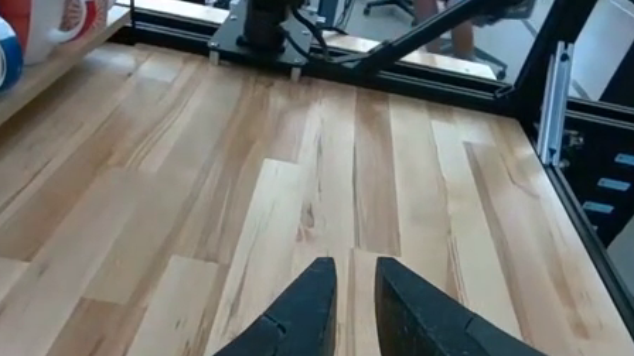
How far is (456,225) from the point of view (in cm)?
42.3

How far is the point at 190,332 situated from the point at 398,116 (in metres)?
0.38

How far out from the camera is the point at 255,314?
308 mm

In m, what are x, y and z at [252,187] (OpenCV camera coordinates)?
(-0.058, 0.009, 0.415)

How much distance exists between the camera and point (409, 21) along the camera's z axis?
3521mm

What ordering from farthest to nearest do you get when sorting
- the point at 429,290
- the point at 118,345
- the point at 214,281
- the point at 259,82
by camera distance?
the point at 259,82 > the point at 214,281 > the point at 118,345 > the point at 429,290

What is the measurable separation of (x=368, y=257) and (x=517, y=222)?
17.1 centimetres

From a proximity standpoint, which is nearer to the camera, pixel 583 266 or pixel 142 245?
pixel 142 245

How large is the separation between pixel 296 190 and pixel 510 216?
0.21m

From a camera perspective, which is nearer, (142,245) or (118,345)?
(118,345)

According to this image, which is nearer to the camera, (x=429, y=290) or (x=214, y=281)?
(x=429, y=290)

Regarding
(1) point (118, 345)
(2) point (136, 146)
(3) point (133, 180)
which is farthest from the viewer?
(2) point (136, 146)

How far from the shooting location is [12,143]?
40.3 cm

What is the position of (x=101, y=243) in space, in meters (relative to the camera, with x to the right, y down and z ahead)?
(-0.158, 0.048, 0.333)

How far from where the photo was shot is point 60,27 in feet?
1.43

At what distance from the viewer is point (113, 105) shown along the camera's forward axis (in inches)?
18.91

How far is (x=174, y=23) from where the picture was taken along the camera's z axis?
645mm

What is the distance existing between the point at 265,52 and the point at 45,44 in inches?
10.05

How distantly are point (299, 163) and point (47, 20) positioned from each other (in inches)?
10.11

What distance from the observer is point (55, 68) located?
0.43 m

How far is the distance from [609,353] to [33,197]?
1.497 feet

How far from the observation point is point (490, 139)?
22.52 inches

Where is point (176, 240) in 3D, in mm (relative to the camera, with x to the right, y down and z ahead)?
(-108, 48, 349)
